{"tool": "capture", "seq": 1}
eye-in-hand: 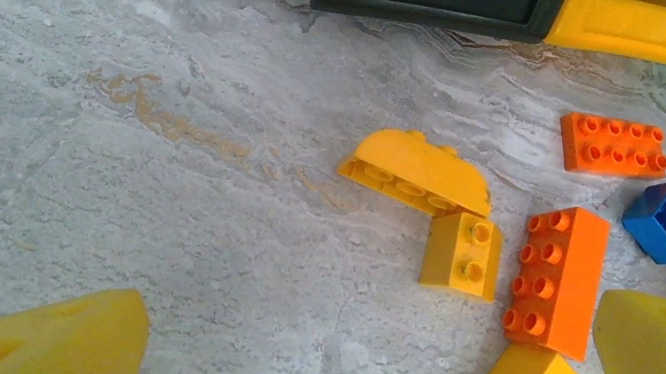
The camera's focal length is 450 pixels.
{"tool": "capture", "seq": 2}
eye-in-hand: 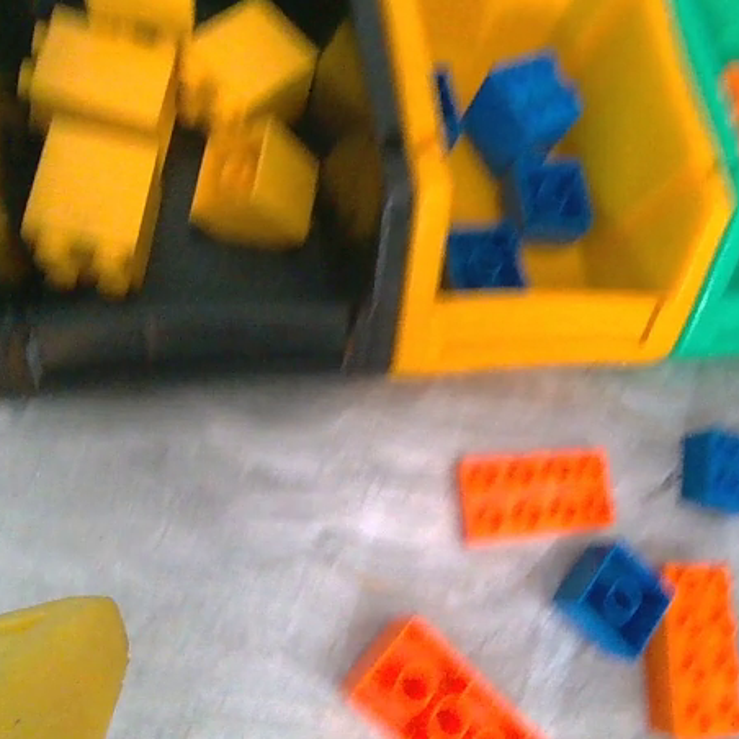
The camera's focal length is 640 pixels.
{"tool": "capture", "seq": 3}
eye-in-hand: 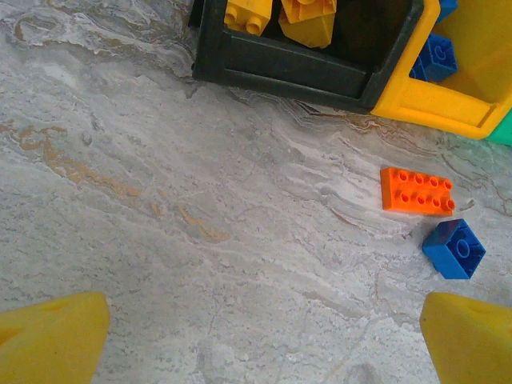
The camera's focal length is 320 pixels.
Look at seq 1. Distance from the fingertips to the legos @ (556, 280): 132mm.
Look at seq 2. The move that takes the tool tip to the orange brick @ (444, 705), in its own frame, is 1mm right, 107mm down and 73mm forward.
